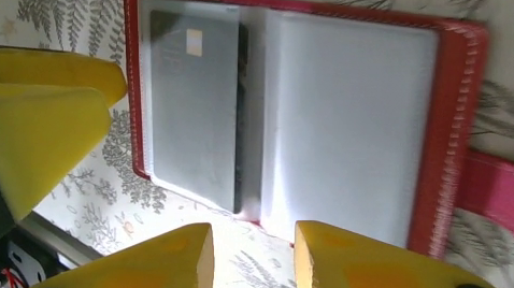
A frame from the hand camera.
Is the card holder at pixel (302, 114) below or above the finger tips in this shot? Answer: above
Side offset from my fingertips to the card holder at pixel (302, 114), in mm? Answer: right by 20 millimeters
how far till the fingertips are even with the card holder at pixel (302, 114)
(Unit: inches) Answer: 2.8 inches
